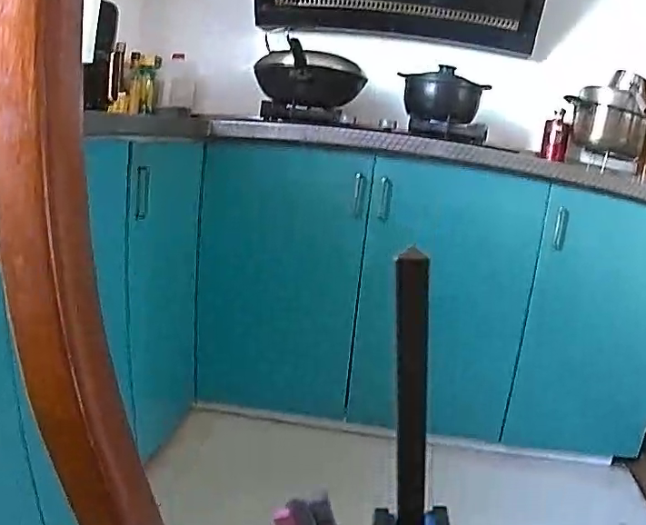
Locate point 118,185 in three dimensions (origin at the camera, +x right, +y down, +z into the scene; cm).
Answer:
(-38.5, -15.8, 101.0)

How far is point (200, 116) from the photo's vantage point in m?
1.918

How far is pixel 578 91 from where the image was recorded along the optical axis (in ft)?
5.643

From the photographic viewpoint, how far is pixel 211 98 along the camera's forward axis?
1906mm

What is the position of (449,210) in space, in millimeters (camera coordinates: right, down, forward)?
(298, -131, 1331)

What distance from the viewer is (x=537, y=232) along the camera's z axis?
130.3 centimetres

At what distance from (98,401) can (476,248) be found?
1.214 metres

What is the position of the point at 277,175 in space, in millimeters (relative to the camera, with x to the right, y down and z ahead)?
(-115, -217, 1385)

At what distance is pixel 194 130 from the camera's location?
1.318 metres

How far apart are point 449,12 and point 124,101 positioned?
104.5 cm

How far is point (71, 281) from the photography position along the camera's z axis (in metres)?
0.207

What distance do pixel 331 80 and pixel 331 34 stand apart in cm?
40.7

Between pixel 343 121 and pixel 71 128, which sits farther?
pixel 343 121

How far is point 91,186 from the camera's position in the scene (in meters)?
0.914

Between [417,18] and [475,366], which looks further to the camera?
[417,18]

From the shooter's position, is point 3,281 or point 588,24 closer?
point 3,281

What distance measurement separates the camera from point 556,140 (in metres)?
1.682

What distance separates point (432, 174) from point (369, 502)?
78.3 cm

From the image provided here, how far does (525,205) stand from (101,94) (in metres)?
1.019

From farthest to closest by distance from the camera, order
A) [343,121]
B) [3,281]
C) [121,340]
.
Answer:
[343,121] → [121,340] → [3,281]

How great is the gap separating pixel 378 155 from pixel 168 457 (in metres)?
0.883

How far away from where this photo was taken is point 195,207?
1.400 metres

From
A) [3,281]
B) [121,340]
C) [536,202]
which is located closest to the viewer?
[3,281]
